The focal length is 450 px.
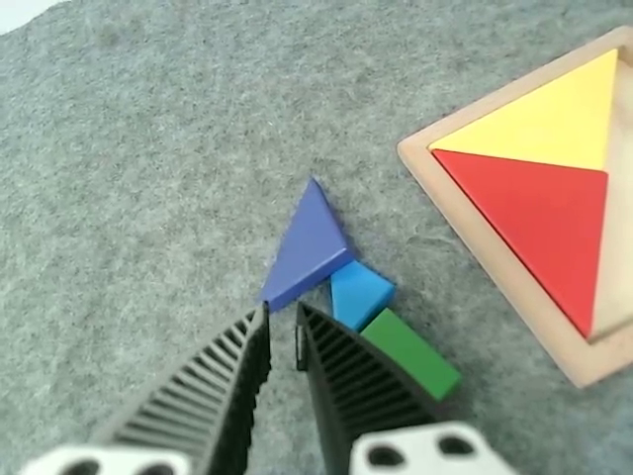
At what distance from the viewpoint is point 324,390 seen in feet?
0.319

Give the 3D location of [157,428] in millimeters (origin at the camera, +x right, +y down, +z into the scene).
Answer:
(-29, 35, 84)

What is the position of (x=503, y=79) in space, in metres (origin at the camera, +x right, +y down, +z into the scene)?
(0.093, -0.079, 0.222)

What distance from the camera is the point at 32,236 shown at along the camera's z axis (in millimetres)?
245

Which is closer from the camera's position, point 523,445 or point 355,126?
point 523,445

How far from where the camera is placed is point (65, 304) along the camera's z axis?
0.217 metres

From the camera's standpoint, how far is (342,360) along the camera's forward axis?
10.7 centimetres

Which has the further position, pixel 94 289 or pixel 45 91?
pixel 45 91

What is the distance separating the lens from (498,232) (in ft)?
0.592

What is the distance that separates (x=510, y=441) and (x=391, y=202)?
104mm

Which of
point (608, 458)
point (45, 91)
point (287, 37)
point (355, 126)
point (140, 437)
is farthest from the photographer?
point (45, 91)

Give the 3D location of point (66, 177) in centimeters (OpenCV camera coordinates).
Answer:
(-14.5, -3.6, 26.2)

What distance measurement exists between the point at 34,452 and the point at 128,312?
0.217 feet

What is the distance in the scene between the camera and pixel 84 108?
0.291 m

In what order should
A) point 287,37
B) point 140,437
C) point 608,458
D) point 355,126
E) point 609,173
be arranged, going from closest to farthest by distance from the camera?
point 140,437 < point 608,458 < point 609,173 < point 355,126 < point 287,37

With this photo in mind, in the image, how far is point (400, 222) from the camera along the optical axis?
0.196m

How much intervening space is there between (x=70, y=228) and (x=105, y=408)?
10.4cm

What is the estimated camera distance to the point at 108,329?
20.4 cm

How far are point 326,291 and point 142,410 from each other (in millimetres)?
108

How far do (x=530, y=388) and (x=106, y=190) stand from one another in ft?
0.743

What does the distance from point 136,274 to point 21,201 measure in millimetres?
104

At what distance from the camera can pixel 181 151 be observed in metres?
0.250

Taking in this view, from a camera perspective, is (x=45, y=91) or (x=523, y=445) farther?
(x=45, y=91)
